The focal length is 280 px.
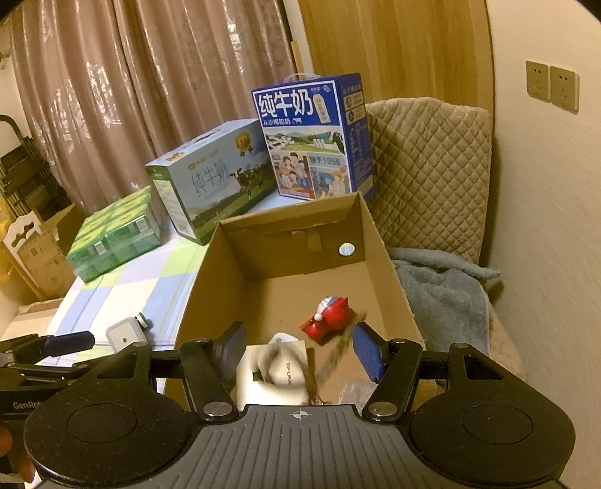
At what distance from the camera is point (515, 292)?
0.666 meters

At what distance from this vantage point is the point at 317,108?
47.0 cm

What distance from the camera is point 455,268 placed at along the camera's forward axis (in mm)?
692

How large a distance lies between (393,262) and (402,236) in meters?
0.078

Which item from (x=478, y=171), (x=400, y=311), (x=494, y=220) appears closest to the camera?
(x=400, y=311)

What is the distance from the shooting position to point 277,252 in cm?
43.6

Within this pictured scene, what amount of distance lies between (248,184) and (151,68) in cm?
115.8

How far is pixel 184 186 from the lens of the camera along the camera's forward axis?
519mm

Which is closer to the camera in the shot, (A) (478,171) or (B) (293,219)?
(B) (293,219)

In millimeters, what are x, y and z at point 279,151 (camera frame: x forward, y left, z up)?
(604, 47, 246)

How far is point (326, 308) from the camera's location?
344 mm

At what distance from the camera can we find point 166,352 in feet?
0.291

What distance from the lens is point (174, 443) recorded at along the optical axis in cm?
4.3

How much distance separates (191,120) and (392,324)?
1.498m

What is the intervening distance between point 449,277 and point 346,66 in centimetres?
58.5

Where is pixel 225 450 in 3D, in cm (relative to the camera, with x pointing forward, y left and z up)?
(4.4, 1.4, -3.7)
